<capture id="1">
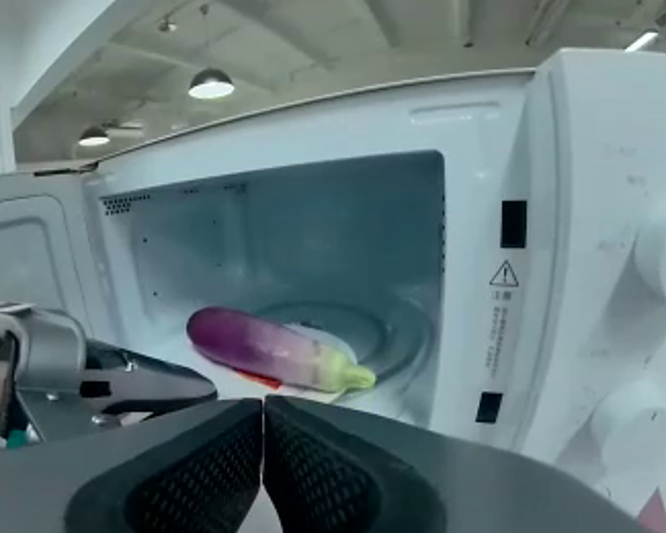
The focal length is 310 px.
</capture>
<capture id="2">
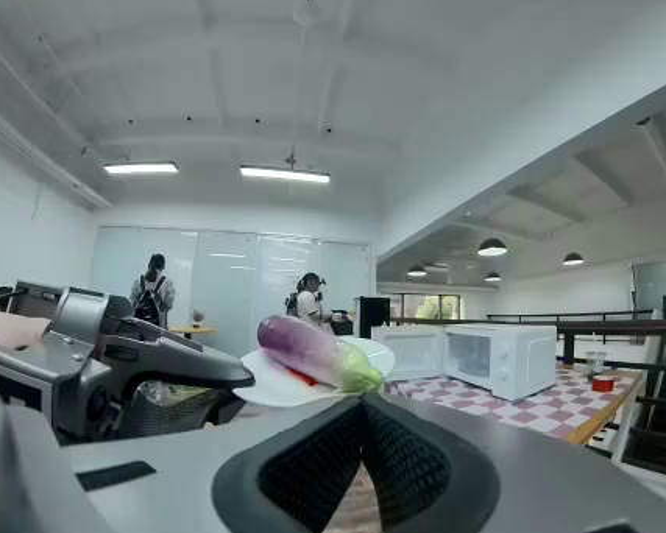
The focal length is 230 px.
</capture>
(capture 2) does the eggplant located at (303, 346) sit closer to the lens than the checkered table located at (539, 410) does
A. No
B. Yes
B.

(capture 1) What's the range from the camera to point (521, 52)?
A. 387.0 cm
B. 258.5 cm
A.

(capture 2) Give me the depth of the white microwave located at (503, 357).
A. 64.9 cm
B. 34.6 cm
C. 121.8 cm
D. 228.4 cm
A.

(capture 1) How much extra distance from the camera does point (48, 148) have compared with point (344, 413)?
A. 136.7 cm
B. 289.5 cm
B.

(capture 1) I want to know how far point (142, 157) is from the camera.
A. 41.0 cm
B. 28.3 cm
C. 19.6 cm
C.

